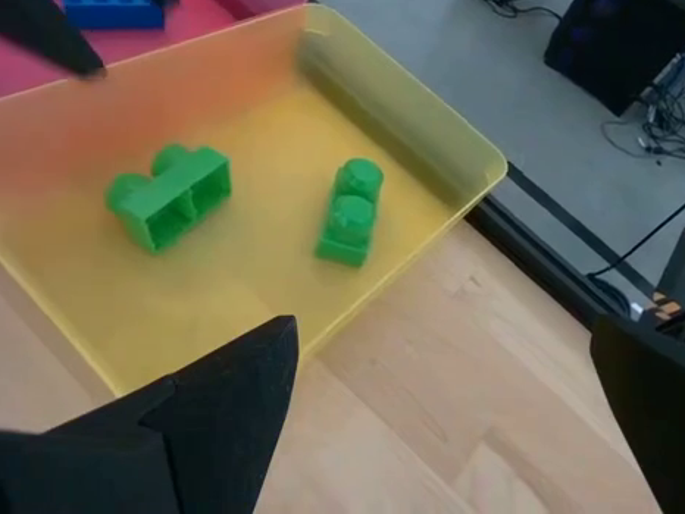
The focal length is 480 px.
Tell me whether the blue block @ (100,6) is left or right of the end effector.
left

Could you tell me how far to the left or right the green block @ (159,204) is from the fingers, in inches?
left 5.4

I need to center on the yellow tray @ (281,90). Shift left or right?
left

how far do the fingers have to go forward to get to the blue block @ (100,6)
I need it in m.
0.268

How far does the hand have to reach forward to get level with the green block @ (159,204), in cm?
14.6

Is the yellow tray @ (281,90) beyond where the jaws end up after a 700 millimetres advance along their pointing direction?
no

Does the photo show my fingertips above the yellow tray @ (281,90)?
no

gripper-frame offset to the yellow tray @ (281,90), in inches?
left 3.9, up 1.7, forward 11.2

